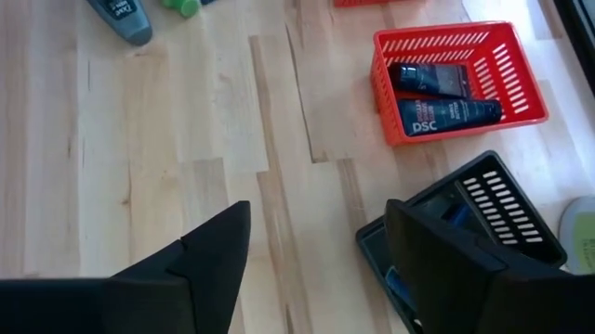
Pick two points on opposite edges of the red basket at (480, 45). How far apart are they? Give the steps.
Real span ~ 15.2 cm
Edge pixels: (374, 89), (529, 70)
Span in pixels = sqrt((529 - 374)**2 + (89 - 70)**2) = 156 px
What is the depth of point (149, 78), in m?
0.311
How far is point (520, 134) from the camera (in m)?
0.342
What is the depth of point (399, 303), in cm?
23.9
